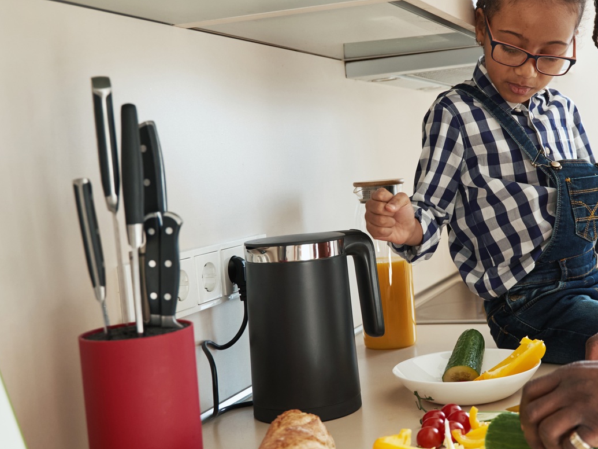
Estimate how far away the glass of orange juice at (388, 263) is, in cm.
143.5
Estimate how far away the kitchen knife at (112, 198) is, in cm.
76.2
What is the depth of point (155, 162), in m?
0.783
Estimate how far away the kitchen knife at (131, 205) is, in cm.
75.9
